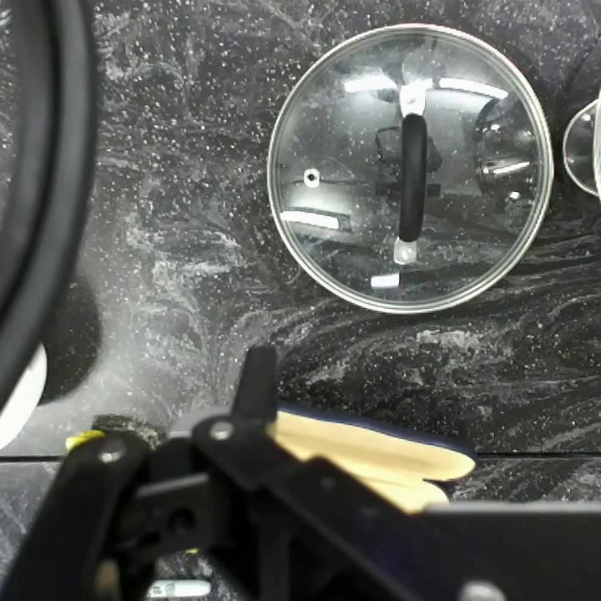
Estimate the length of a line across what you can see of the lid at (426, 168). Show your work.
Actual span: about 17.0 cm
Edge pixels: (268, 168), (552, 168)
Span in pixels = 552 - 268 = 284 px
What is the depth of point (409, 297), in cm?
39.2
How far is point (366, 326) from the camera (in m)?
0.400
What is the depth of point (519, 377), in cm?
39.9
